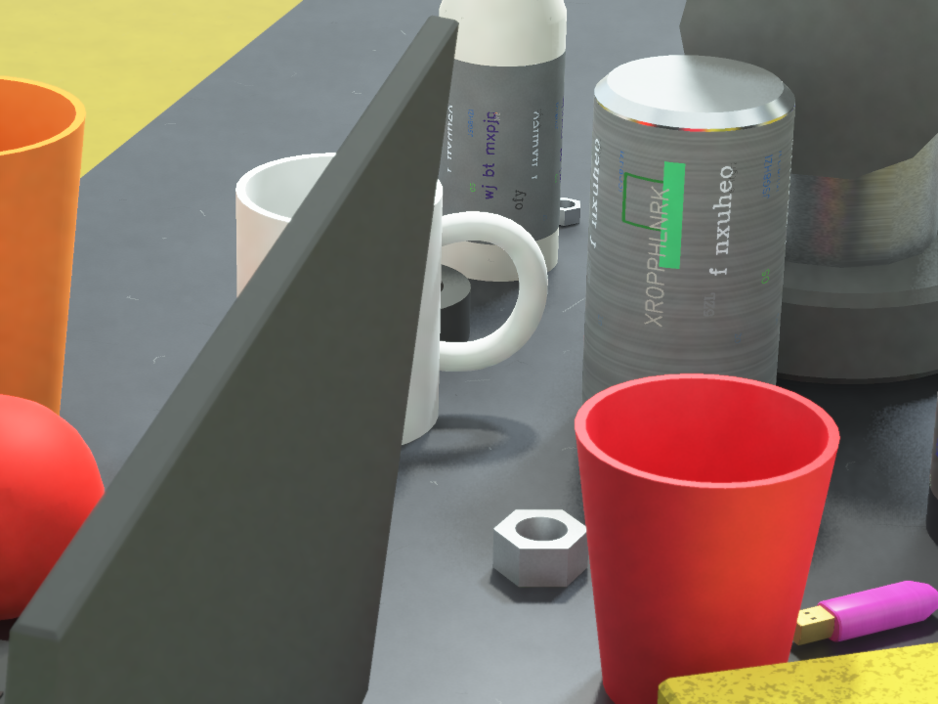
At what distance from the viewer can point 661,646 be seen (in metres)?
0.832

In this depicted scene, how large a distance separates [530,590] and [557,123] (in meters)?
0.265

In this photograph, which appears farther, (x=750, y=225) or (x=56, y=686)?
(x=750, y=225)

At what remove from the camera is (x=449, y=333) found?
1.074 metres

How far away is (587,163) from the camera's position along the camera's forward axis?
126.0 cm

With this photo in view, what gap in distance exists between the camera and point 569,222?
1.194 metres

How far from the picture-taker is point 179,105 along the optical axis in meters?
1.316

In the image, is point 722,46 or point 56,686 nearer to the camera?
point 56,686

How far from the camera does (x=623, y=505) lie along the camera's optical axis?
815 millimetres

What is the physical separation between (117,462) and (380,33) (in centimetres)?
46.8

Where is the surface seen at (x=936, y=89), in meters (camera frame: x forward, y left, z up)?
(1.016, -0.159, 0.089)

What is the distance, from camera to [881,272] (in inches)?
41.93

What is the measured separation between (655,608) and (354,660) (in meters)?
0.086

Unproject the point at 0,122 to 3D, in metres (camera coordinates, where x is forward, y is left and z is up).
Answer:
(1.013, 0.159, 0.078)

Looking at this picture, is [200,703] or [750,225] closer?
[200,703]

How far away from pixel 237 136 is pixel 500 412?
0.963 ft

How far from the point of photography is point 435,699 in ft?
2.809
